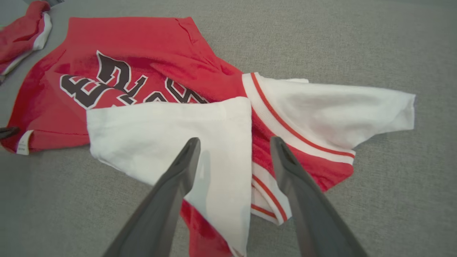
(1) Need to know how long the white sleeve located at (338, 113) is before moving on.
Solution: Roughly 108 millimeters
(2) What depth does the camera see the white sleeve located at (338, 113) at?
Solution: Roughly 141 millimeters
